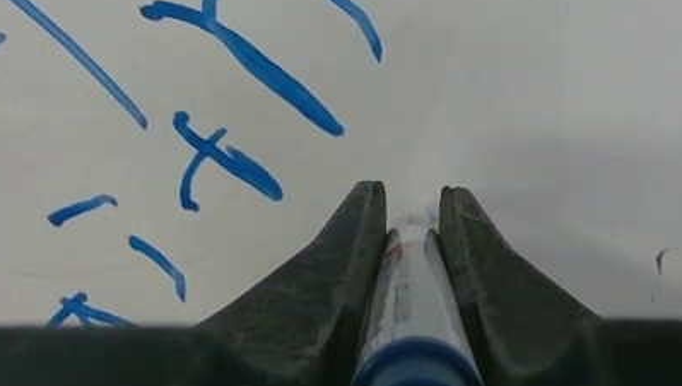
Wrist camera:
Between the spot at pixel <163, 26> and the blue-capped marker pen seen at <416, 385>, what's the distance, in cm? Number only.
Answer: 13.6
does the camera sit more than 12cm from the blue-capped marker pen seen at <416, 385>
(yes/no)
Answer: No.
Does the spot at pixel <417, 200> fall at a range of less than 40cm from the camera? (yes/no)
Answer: Yes.
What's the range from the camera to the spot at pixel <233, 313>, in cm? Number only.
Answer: 8.7
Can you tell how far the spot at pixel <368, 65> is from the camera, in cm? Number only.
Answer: 17.6
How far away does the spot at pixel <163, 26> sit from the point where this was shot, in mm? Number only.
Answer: 184
